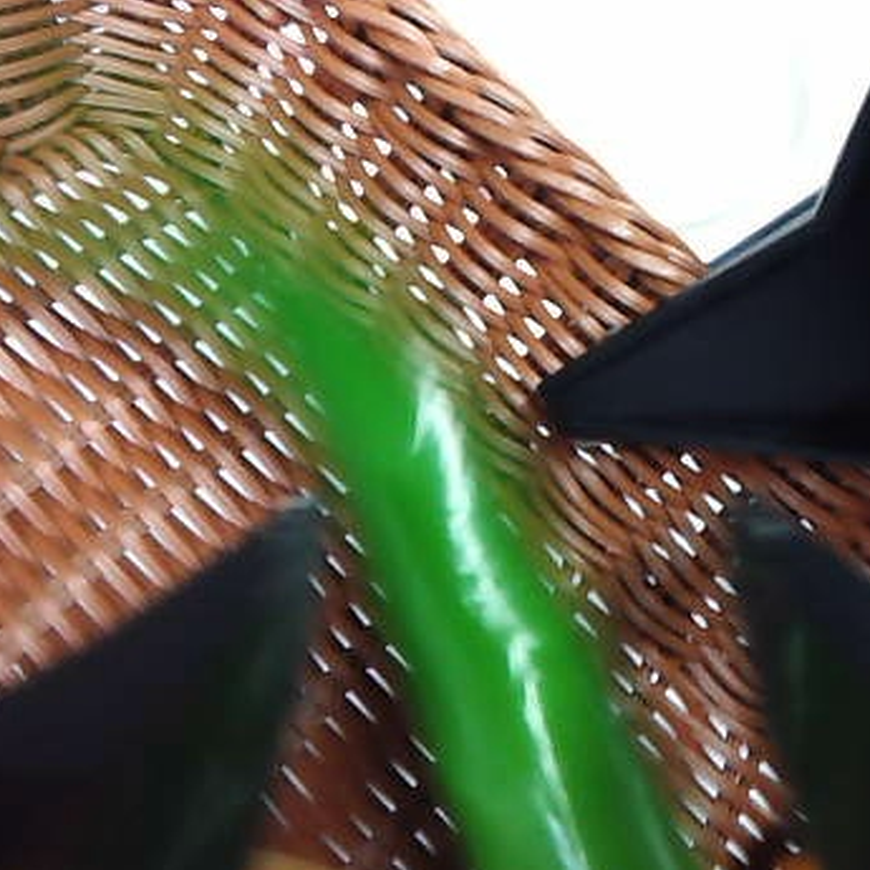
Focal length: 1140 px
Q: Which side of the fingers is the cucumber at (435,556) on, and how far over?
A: For the cucumber at (435,556): 1.8 cm left.
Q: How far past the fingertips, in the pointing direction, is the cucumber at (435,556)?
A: Looks like 8.6 cm.
